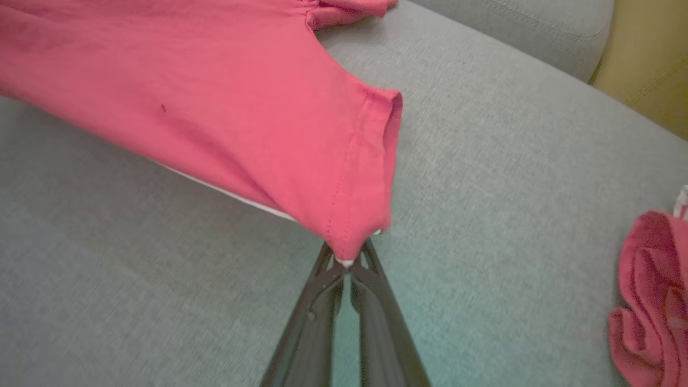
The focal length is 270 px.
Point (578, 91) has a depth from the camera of 22.9 cm.
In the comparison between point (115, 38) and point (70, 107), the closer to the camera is point (70, 107).
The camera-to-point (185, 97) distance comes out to 15.4 cm.
